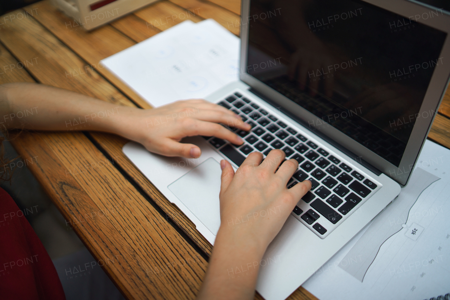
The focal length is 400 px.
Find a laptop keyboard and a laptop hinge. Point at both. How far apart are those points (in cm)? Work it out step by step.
Laptop keyboard: at (311, 163), depth ≈ 53.2 cm
Laptop hinge: at (319, 133), depth ≈ 56.9 cm
Difference in the image plane ≈ 4.5 cm
Depth difference = 56.9 - 53.2 = 3.7 cm
Total distance = sqrt(difference in the image plane^2 + depth difference^2) = sqrt(4.5^2 + 3.7^2) = 5.8 cm
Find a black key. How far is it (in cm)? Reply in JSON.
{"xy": [326, 211], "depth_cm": 48.3}
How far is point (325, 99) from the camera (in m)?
0.544
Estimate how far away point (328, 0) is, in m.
0.476
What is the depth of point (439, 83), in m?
0.414
